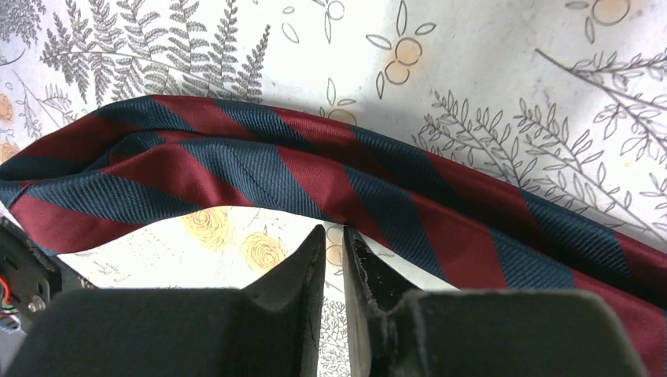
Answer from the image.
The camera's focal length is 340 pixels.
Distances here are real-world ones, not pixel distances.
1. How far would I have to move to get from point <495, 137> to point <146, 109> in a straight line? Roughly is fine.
0.14 meters
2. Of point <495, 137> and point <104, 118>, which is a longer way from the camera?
Point <104, 118>
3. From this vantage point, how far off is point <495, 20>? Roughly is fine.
0.11 meters
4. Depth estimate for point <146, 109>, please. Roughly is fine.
0.15 meters
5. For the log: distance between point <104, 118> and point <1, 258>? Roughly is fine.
0.23 meters
